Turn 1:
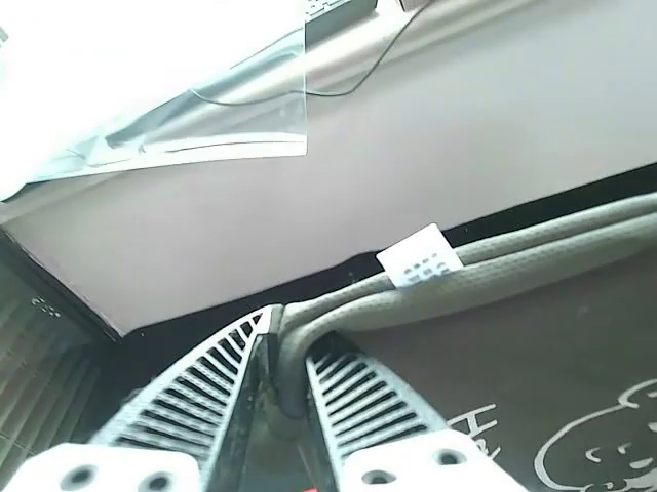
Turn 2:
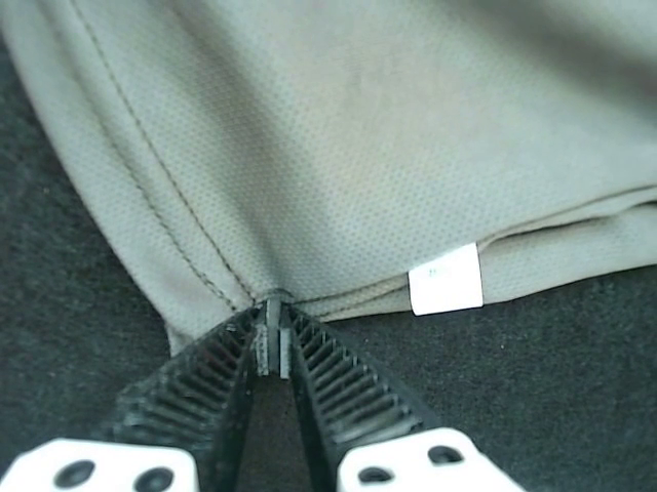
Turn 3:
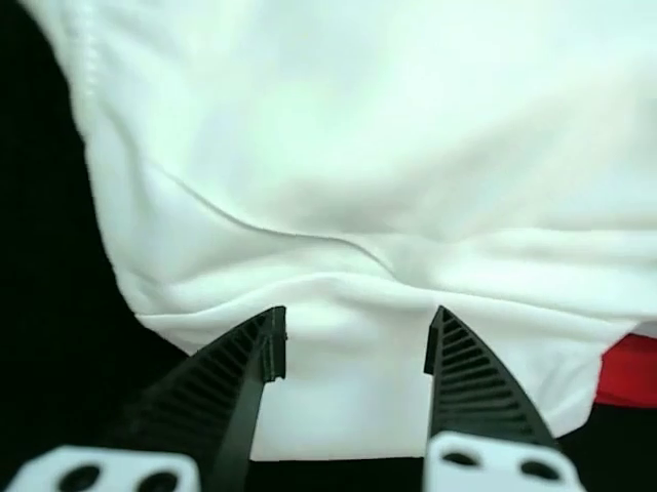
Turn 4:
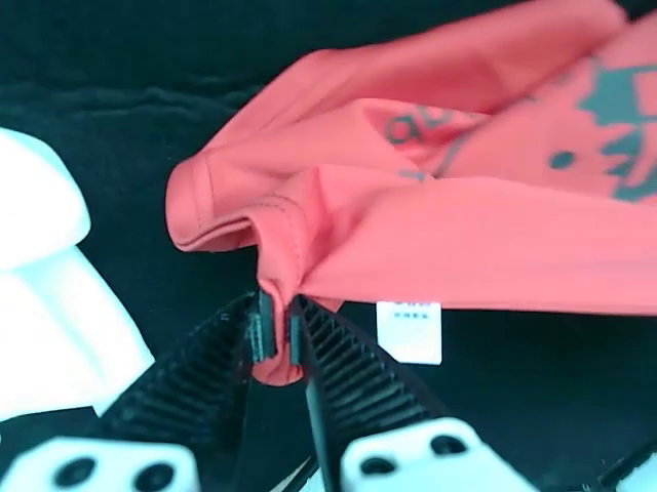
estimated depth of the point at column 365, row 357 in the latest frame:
10.5 centimeters
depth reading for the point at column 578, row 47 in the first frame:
66.1 centimeters
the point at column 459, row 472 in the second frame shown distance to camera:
8.3 centimeters
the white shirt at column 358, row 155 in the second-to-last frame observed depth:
16.0 centimeters
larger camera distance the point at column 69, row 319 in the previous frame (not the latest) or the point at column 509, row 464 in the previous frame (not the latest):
the point at column 69, row 319 in the previous frame (not the latest)
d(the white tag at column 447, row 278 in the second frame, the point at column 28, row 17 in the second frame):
14.8 centimeters
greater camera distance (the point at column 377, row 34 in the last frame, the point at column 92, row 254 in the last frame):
the point at column 92, row 254 in the last frame
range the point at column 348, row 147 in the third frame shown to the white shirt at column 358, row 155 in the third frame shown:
0.5 centimeters
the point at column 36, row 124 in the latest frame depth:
21.3 centimeters
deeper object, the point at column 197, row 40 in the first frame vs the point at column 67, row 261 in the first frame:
the point at column 67, row 261 in the first frame
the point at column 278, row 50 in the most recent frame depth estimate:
19.7 centimeters
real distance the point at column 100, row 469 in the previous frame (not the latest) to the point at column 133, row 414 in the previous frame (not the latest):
1.6 centimeters
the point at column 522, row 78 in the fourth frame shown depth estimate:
18.4 centimeters
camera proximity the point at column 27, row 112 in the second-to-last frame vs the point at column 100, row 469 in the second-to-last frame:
the point at column 100, row 469 in the second-to-last frame
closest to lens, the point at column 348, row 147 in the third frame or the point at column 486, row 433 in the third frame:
the point at column 486, row 433 in the third frame
